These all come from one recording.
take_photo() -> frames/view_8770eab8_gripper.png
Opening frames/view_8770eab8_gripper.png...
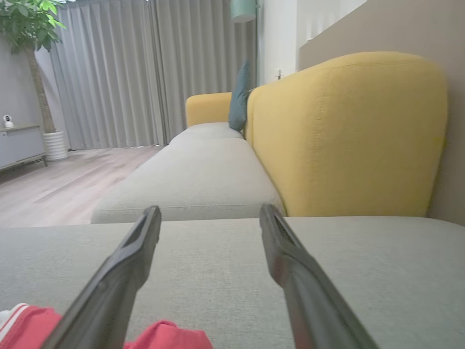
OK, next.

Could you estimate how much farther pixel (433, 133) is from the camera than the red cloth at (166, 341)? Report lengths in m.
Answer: Along the optical axis, pixel (433, 133) is offset behind the red cloth at (166, 341) by 0.392 m.
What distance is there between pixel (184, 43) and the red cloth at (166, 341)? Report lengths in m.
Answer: The vector from pixel (184, 43) to the red cloth at (166, 341) has a length of 3.984 m.
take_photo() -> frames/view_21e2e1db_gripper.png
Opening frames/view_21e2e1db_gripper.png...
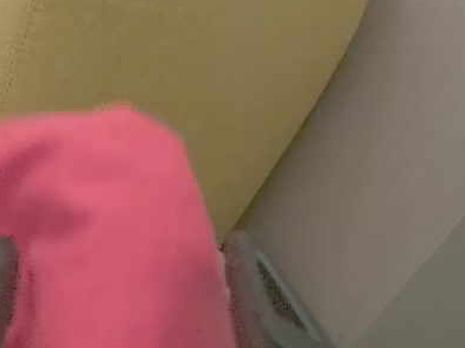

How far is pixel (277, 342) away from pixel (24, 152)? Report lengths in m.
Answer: The distance from pixel (277, 342) to pixel (24, 152) is 0.062 m.
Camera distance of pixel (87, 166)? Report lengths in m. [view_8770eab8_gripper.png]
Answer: The z-distance from the camera to pixel (87, 166) is 2.729 m.
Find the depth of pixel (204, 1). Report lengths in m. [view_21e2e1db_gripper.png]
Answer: By my estimate, pixel (204, 1) is 0.476 m from the camera.
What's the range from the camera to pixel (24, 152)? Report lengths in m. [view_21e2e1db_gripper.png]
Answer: Looking through the camera, pixel (24, 152) is about 0.112 m away.
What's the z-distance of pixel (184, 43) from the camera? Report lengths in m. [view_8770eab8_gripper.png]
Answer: The distance from the camera to pixel (184, 43) is 3.569 m.
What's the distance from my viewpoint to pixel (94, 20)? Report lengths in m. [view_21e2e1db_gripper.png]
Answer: The range from the camera to pixel (94, 20) is 0.452 m.
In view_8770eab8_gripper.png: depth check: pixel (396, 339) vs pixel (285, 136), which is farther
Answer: In terms of distance to the camera, between pixel (396, 339) and pixel (285, 136) the larger belongs to pixel (285, 136).
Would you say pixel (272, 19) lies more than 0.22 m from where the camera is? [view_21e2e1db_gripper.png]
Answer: yes
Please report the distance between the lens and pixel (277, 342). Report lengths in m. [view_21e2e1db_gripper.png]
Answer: In camera coordinates, pixel (277, 342) has a depth of 0.084 m.
